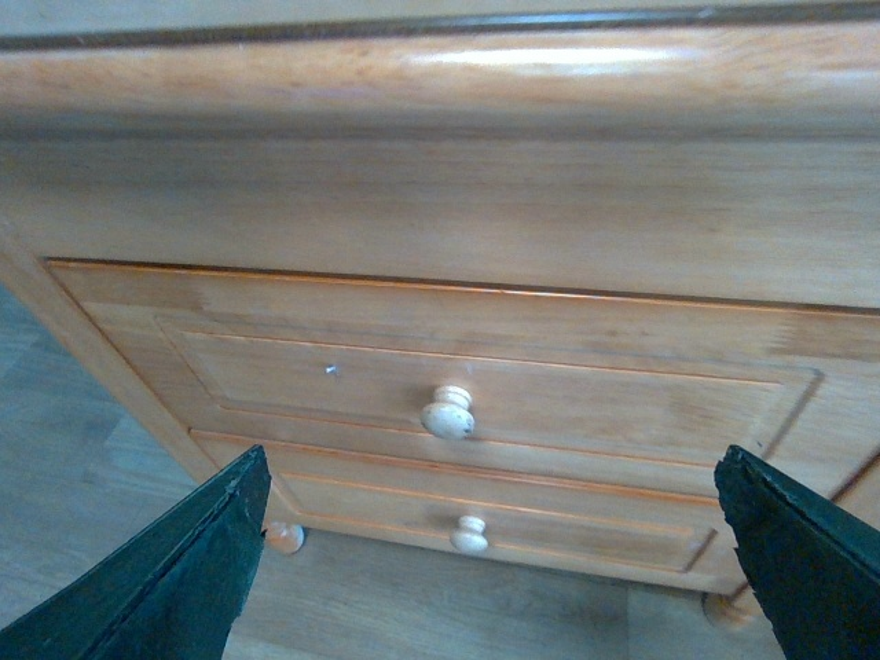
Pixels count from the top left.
What is the depth gap between the gripper fingertips and the drawer at 578,391, along the approach direction only? Report lengths in millimeters.
118 mm

The drawer at 578,391, relative to the gripper: left side or right side?
Right

